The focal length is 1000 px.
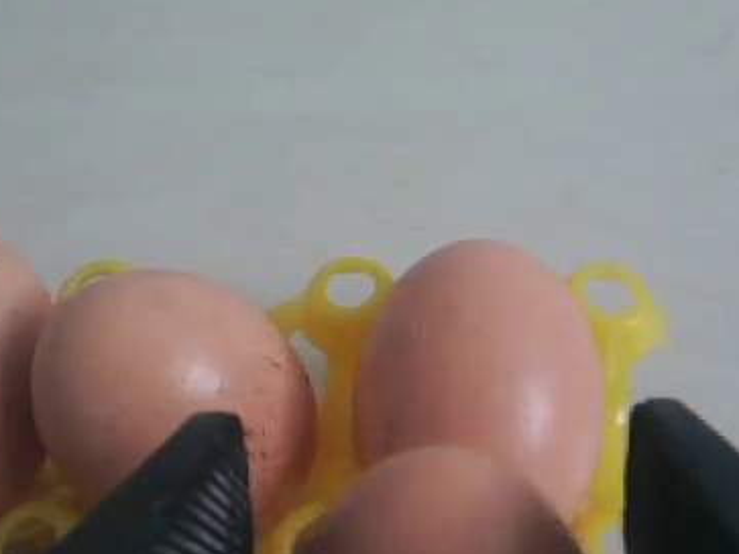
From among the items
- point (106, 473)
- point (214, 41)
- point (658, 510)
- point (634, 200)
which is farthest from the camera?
point (214, 41)

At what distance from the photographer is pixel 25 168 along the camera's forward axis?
26.7 centimetres

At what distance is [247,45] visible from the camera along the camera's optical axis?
10.94 inches

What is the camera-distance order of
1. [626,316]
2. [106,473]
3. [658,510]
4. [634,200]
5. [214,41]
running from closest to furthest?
[658,510] < [106,473] < [626,316] < [634,200] < [214,41]

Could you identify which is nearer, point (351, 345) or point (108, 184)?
point (351, 345)

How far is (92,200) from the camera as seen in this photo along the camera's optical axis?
26.0 centimetres

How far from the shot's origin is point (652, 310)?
0.612ft

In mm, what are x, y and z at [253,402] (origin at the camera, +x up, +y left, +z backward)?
(-20, 18, -163)

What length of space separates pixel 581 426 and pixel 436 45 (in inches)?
5.65

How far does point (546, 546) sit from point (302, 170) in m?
0.163

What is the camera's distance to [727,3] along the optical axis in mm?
264

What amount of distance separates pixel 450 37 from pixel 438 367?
14.3 cm

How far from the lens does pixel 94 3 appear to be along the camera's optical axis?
0.960 ft

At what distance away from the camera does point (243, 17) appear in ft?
0.928

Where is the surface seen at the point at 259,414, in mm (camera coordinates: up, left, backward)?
(-22, 17, -164)

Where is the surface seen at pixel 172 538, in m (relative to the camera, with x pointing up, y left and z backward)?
(-0.023, 0.017, -0.092)

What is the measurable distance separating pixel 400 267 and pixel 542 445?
3.73 inches

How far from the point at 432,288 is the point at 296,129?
11.7cm

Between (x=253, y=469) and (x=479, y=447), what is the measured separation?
3.8 cm

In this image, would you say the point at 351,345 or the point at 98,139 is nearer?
the point at 351,345

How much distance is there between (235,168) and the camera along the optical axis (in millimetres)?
259

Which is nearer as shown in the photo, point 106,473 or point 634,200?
point 106,473

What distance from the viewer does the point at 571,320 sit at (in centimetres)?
15.5
